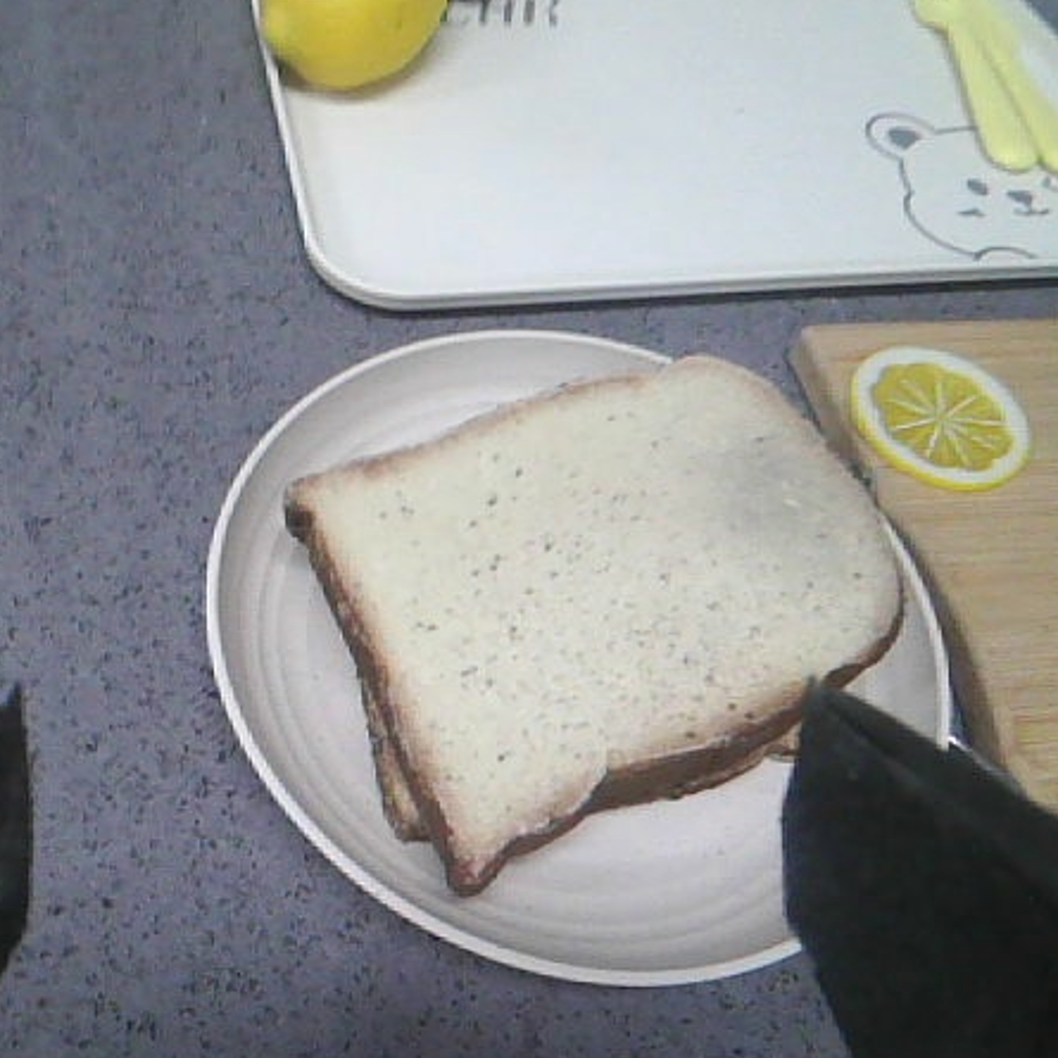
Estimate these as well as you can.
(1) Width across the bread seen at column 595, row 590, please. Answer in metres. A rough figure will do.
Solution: 0.14 m
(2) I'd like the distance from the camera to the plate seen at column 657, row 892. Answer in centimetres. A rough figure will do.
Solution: 29 cm
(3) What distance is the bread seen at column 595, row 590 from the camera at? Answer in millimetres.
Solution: 286 mm
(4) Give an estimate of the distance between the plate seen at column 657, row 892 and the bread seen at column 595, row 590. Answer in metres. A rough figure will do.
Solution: 0.08 m
